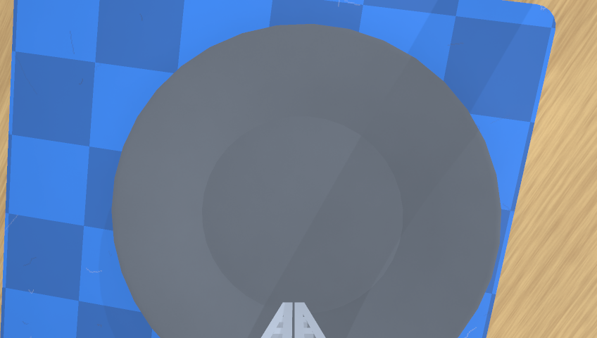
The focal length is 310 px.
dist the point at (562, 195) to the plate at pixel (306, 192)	0.152 m
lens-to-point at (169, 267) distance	0.189 m
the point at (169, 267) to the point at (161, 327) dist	0.034 m
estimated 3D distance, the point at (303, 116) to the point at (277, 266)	0.094 m
